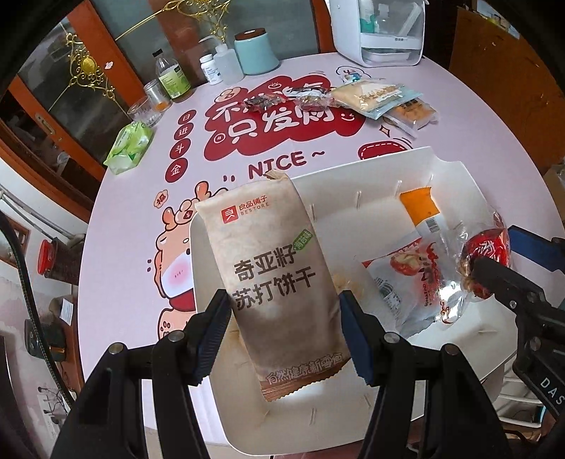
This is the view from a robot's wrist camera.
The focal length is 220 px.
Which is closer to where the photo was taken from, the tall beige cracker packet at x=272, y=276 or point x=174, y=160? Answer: the tall beige cracker packet at x=272, y=276
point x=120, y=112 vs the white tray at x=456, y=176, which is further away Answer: point x=120, y=112
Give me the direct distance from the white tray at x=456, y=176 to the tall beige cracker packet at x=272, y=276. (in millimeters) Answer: about 244 millimeters
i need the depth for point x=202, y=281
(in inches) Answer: about 7.5 inches
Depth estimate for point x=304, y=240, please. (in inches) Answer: about 4.5 inches
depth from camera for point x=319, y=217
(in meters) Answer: about 0.272 meters
